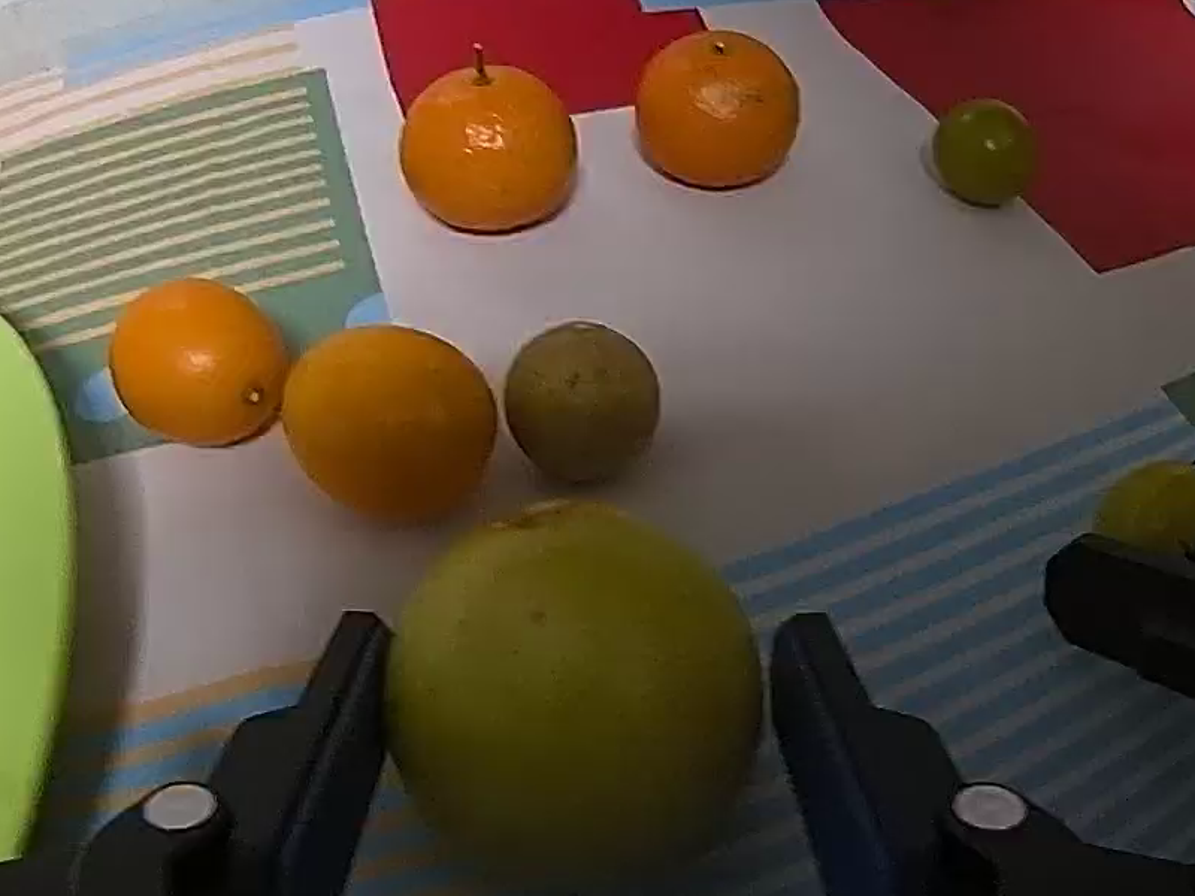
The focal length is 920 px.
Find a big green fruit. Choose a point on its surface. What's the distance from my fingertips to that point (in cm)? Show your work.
Where the fingertips would meet: pixel (581, 638), depth: about 13.1 cm
Big green fruit: pixel (575, 693), depth: about 9.1 cm
Ahead = object depth - fingertip depth = 9.1 - 13.1 = -4.0 cm
Right of the fingertips: about 0.0 cm
Down from the fingertips: about -0.4 cm
Distance = sqrt(ahead^2 + right^2 + down^2) = sqrt((-4.0)^2 + 0.0^2 + (-0.4)^2) = 4.0 cm
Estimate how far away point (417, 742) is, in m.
0.097
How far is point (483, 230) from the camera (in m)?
0.214
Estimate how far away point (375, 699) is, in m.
0.103
